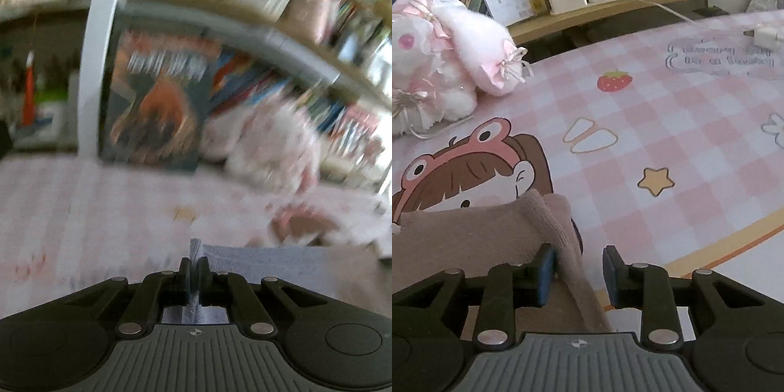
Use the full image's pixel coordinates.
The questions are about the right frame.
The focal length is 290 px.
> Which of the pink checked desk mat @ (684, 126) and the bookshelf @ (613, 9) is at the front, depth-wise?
The pink checked desk mat
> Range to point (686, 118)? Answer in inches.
9.2 in
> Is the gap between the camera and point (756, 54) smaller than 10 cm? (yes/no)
No
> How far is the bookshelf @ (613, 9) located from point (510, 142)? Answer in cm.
24.1 cm
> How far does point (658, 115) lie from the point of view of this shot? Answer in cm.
24.4 cm
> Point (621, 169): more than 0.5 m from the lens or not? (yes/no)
No
